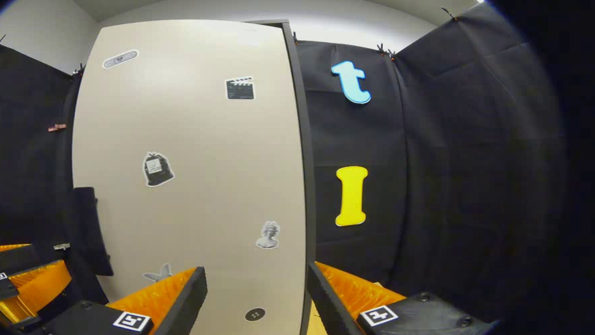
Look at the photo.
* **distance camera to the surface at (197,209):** 275 mm
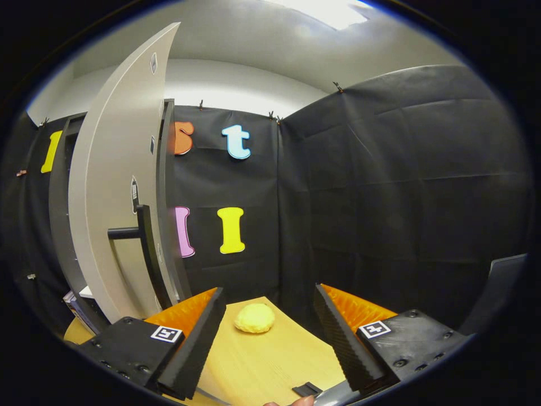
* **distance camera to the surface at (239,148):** 1061 mm
